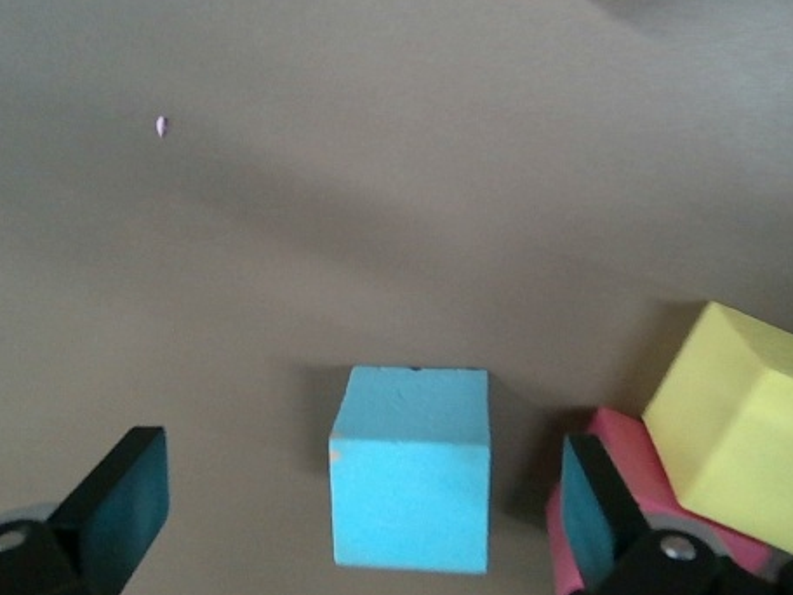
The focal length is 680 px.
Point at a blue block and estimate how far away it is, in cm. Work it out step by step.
Pixel: (409, 439)
Edges: (410, 369), (410, 568)
Apparent size = 568 - 369 = 199 px
True size ≈ 7.9 cm
Distance = focal length · true size / apparent size = 680 · 7.9 / 199 = 27.0 cm
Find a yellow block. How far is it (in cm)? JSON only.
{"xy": [779, 446], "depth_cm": 23.5}
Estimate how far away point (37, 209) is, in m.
0.30
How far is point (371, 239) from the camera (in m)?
0.29
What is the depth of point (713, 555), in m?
0.10
